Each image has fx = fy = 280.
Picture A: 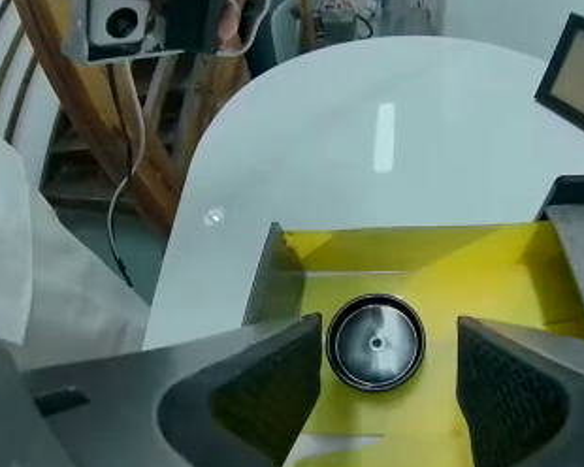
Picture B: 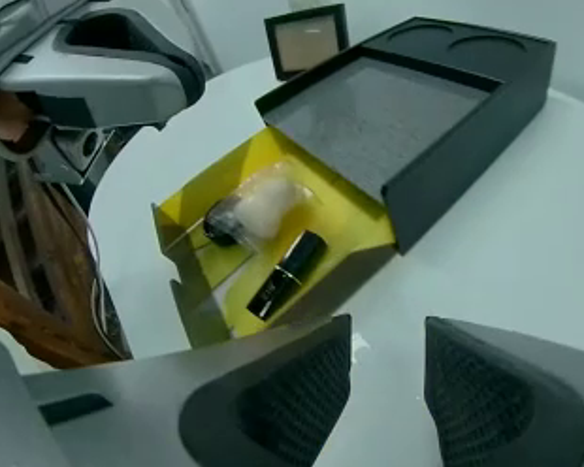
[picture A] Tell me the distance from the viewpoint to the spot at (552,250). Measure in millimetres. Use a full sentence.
Along the camera's viewing axis, the spot at (552,250) is 123 mm out.
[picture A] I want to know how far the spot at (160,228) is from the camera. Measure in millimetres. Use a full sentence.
The camera sees the spot at (160,228) at a depth of 1158 mm.
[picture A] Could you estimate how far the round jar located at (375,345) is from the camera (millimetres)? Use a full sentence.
The camera sees the round jar located at (375,345) at a depth of 140 mm.
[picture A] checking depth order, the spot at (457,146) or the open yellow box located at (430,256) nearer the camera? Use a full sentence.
Between the open yellow box located at (430,256) and the spot at (457,146), the nearer to the camera turns out to be the open yellow box located at (430,256).
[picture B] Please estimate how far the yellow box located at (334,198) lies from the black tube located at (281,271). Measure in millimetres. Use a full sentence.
Measured in 3D, the distance from the yellow box located at (334,198) to the black tube located at (281,271) is 88 mm.
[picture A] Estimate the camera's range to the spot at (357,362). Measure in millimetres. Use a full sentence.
Measured from the camera, the spot at (357,362) is 138 mm away.
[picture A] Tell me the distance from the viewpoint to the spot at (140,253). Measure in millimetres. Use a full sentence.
The spot at (140,253) appears at a camera distance of 1291 mm.
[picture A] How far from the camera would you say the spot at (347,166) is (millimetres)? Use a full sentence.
The camera's distance to the spot at (347,166) comes out to 248 mm.
